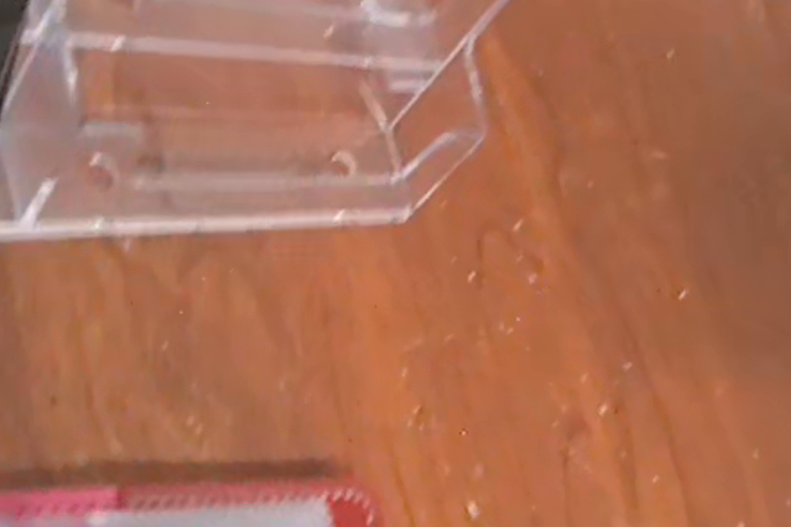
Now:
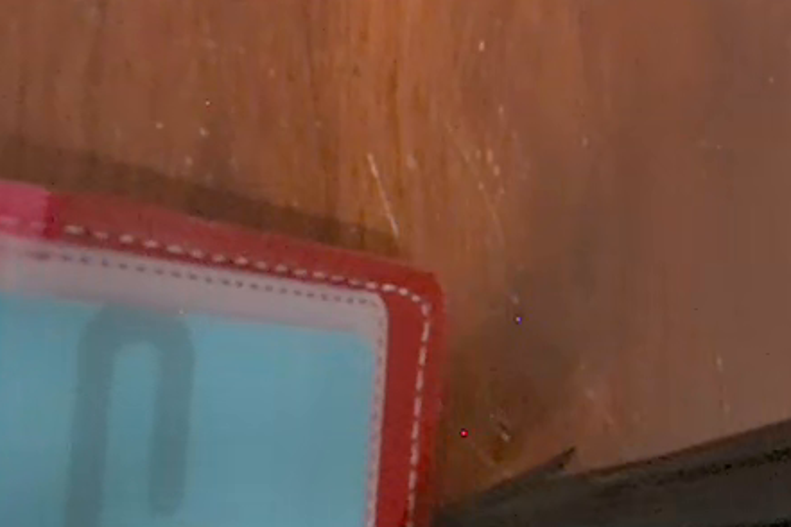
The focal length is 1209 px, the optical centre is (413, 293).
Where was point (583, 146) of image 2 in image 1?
[282, 386]
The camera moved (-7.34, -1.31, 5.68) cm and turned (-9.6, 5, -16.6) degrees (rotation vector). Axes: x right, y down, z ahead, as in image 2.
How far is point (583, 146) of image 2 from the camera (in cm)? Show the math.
In image 1: (282, 386)
Lens distortion: small, but non-square pixels can throw off triangulation
Depth: about 19.0 cm
